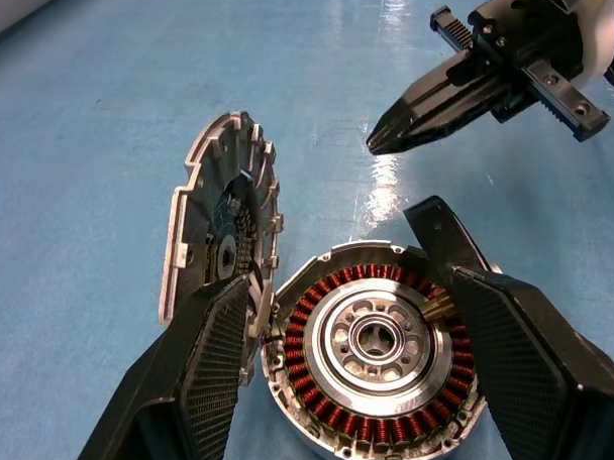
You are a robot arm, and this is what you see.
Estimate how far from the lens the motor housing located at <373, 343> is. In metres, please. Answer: 0.164 m
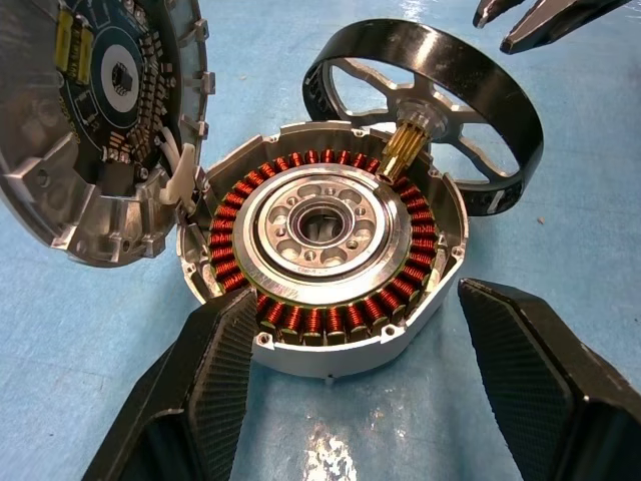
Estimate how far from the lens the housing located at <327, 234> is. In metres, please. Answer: 0.135 m
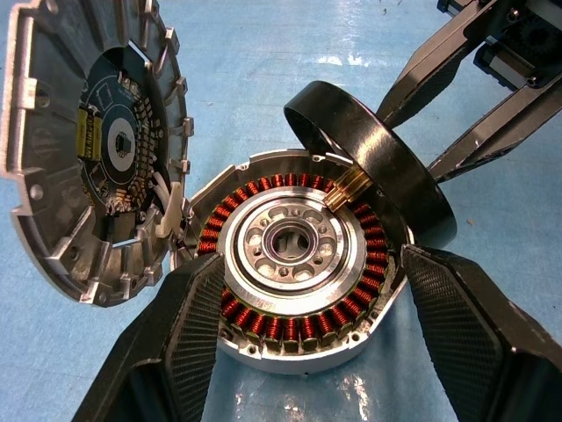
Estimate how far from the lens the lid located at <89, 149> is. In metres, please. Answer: 0.082 m
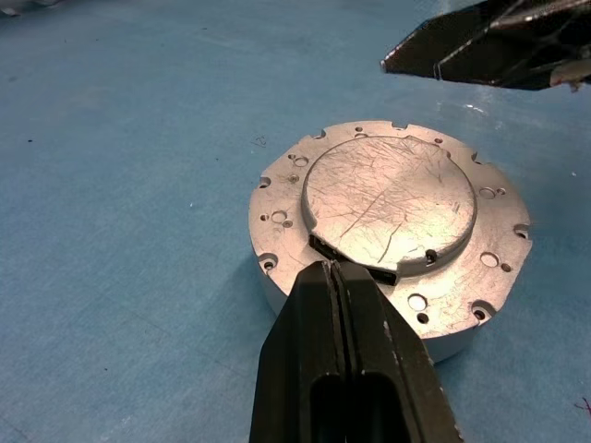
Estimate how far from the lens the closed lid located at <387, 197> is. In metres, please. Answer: 0.120 m
